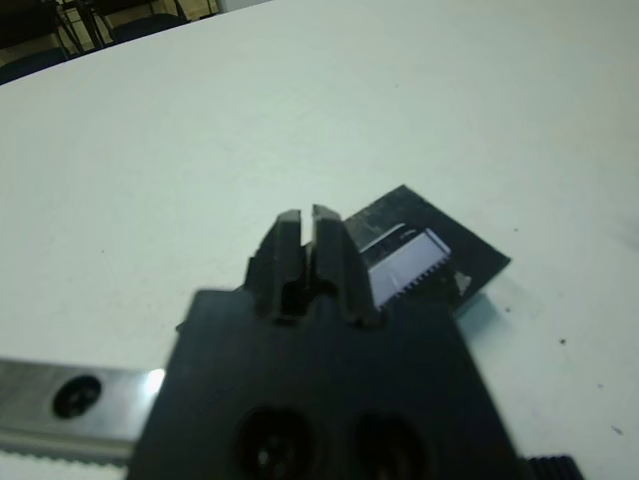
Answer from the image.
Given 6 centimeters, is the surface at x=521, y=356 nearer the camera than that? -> No
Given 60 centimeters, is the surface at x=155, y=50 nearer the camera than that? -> Yes
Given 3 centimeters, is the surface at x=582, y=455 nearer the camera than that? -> No
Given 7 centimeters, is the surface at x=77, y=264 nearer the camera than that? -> No
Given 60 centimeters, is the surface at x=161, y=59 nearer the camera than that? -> Yes
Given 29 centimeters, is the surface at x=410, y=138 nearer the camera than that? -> Yes
